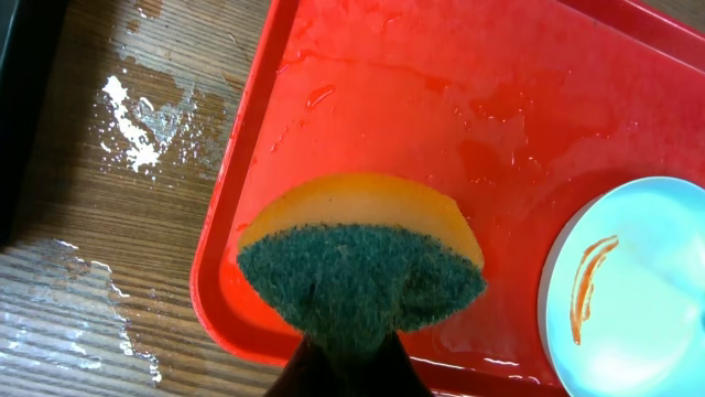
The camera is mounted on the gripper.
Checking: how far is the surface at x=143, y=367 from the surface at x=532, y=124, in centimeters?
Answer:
29.9 cm
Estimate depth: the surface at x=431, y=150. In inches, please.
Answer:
9.4 in
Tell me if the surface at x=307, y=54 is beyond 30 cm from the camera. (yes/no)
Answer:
no
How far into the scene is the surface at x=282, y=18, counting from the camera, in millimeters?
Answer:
212 mm
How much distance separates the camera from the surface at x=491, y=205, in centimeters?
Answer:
25.1 cm
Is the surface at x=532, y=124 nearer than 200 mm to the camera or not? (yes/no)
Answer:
no
